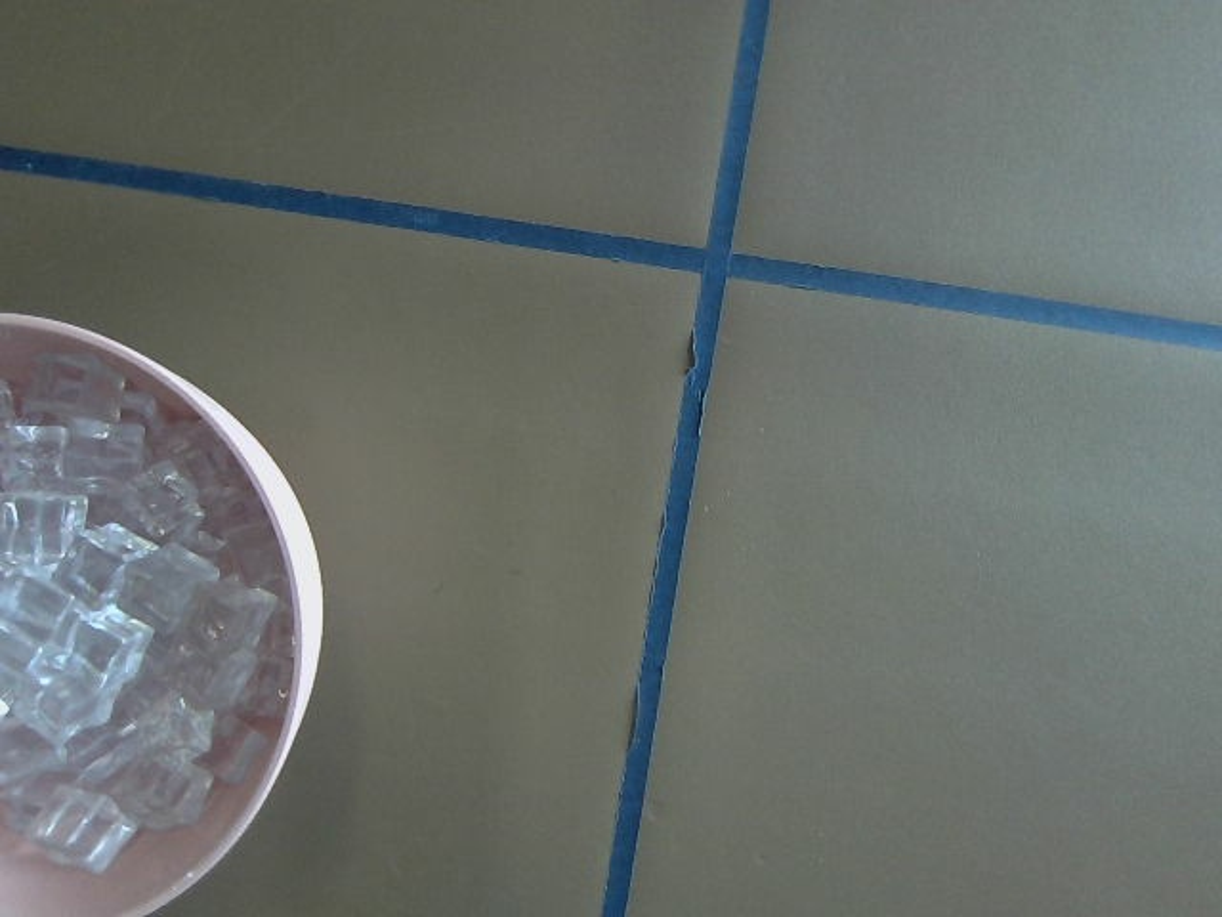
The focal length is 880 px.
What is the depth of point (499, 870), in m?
0.38
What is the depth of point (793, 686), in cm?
37.1
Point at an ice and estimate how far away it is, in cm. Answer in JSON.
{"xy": [83, 830], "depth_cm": 31.2}
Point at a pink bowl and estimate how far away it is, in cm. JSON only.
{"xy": [159, 864], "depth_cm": 30.5}
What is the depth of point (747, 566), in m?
0.37
